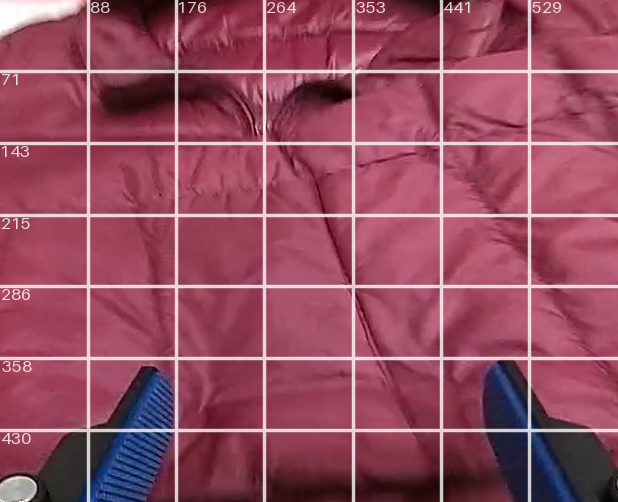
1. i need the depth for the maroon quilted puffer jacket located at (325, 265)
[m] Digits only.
0.200
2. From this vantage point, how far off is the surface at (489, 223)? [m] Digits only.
0.196
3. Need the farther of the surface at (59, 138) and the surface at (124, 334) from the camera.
surface at (59, 138)
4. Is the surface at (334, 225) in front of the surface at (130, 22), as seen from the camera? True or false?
true
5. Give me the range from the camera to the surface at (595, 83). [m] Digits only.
0.218
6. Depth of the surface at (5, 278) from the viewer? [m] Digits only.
0.215
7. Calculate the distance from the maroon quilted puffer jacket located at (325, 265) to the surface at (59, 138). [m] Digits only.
0.168
